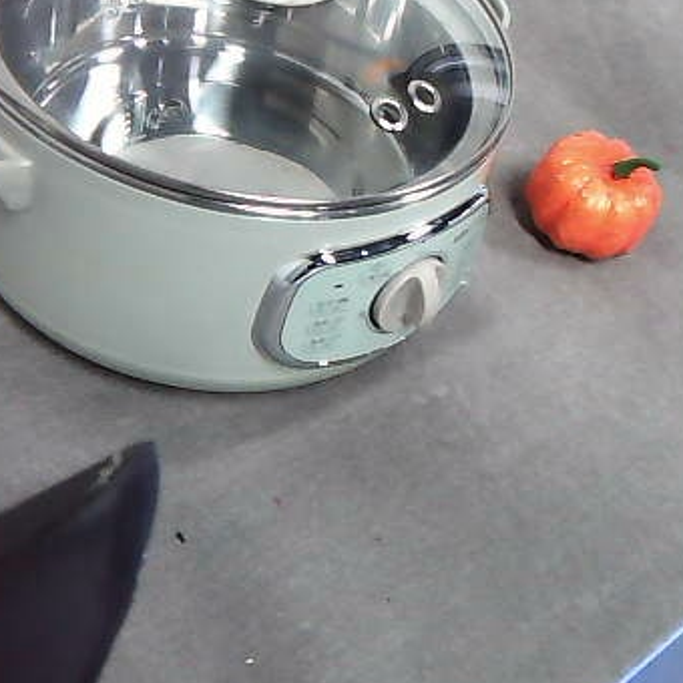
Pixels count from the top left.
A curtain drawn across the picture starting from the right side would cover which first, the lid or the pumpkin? the pumpkin
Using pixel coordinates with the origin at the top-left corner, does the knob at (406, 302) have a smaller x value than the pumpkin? yes
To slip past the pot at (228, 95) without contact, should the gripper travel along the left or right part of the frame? right
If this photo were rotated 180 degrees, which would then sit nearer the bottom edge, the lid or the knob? the lid
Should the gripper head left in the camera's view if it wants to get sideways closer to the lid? yes
